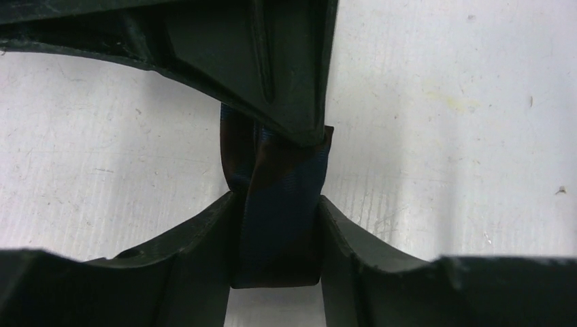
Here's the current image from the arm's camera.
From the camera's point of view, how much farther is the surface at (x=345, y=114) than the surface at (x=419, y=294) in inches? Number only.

4.8

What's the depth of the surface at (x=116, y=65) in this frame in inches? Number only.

6.3

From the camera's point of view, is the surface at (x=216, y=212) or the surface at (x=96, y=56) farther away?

surface at (x=216, y=212)

